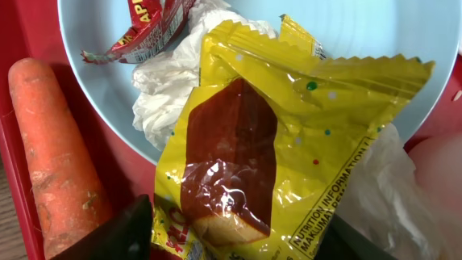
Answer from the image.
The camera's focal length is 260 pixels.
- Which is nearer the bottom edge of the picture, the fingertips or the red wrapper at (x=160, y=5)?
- The fingertips.
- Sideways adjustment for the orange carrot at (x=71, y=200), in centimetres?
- Left: 6.3 cm.
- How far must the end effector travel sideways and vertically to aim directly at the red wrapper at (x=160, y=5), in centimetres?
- Left: 2.2 cm / up: 6.7 cm.
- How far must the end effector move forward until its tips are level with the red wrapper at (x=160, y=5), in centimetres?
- 2.4 cm.
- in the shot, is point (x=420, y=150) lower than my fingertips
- No.
